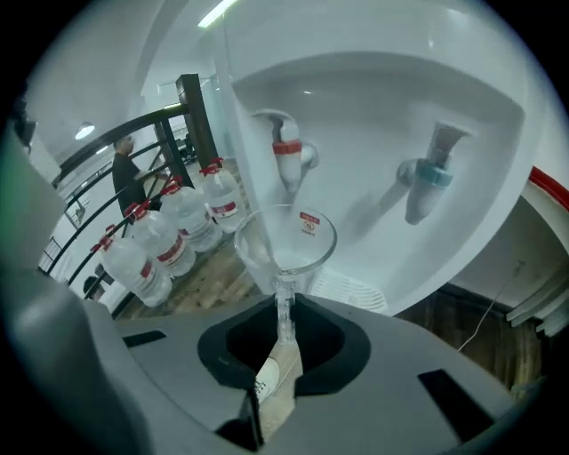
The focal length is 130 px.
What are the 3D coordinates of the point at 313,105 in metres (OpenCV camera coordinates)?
(0.022, -0.099, 0.086)

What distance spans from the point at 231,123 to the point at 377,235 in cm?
21.8

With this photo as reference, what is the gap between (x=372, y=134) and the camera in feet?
0.266

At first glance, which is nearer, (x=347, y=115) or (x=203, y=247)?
(x=347, y=115)

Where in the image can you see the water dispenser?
(383,115)

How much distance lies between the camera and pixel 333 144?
0.342ft

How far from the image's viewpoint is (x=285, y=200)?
0.632 feet

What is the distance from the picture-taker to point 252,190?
7.47 inches

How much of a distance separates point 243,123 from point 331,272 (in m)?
0.273

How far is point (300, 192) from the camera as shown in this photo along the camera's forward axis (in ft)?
0.551

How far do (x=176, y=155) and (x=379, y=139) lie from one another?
1226 millimetres

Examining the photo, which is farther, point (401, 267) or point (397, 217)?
point (401, 267)

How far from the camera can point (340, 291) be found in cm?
22.7

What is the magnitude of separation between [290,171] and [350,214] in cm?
8.7

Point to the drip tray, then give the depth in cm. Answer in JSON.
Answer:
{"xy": [349, 291], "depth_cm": 22.3}

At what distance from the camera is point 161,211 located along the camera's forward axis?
1.889 feet

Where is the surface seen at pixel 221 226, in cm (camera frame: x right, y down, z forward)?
(-48.7, -0.9, 96.4)

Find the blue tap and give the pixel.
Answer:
[430,178]

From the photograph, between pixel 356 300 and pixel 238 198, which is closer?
pixel 356 300

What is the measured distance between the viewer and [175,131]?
7.336 ft

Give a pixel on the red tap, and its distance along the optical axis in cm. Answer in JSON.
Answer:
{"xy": [286, 161], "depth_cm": 10.2}

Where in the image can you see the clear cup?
(286, 240)
